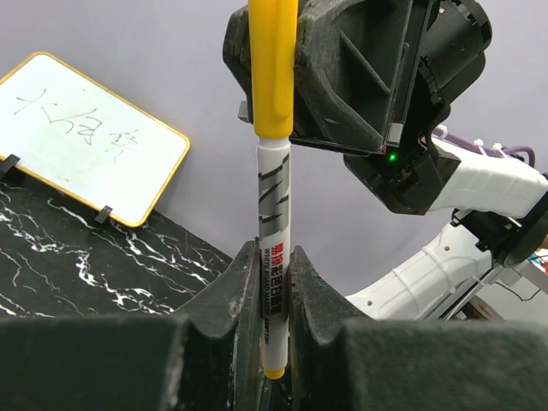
| the point at (389, 244) z distance from camera (cm) | 74.3 |
| the point at (413, 279) z distance from camera (cm) | 46.1 |
| the point at (268, 222) z distance from camera (cm) | 11.3 |
| the point at (187, 118) z distance from camera (cm) | 70.1 |
| the point at (453, 168) z distance from camera (cm) | 30.3 |
